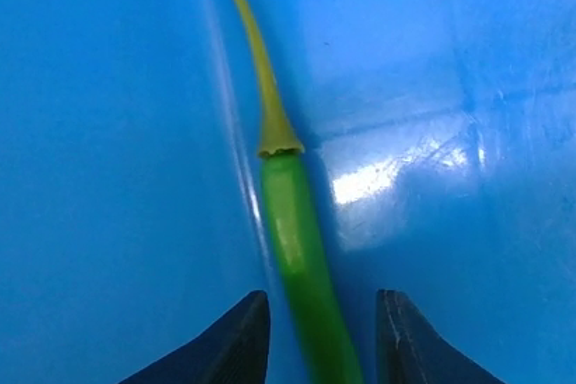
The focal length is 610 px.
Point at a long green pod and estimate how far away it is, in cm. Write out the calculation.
Pixel: (290, 216)
Endpoints: (279, 268), (324, 257)
Size in the image = √((324 - 279)² + (268 - 257)²) = 46 px
Physical size ≈ 1.2 cm
Distance from the camera = focal length · physical size / size in the image = 610 · 1.2 / 46 = 15.9 cm
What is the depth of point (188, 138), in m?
0.156
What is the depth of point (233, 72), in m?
0.166
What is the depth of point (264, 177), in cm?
15.7
